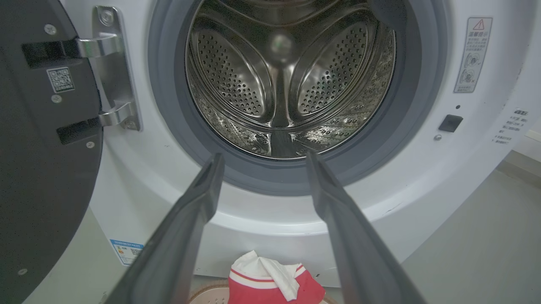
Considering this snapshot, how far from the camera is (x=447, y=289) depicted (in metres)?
0.553

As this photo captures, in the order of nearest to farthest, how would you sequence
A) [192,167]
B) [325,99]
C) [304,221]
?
1. [192,167]
2. [304,221]
3. [325,99]

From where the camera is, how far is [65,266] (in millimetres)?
480

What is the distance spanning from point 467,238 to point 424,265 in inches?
10.07

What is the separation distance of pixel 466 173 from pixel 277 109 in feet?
1.658

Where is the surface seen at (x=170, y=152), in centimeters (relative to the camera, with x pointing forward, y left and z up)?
(30.6, 14.6, -1.0)

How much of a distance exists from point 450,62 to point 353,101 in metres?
0.411

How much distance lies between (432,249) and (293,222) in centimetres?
60.4

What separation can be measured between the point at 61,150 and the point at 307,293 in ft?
1.327

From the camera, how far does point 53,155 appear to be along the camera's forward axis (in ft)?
0.645

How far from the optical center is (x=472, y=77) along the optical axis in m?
0.227

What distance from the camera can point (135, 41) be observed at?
0.730ft

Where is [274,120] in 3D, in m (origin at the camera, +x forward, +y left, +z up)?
(0.712, -0.019, 0.086)

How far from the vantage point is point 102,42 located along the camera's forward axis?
20.0cm

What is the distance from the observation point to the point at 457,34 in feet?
0.672

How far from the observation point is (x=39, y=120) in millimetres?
176

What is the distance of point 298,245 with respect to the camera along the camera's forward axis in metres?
0.392

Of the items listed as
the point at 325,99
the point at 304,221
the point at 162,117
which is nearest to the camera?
the point at 162,117

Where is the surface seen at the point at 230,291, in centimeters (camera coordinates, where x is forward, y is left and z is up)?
(35.2, 6.5, -25.3)

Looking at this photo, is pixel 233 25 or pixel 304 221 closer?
pixel 304 221

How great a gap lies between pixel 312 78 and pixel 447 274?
72.2cm

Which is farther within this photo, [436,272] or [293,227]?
[436,272]
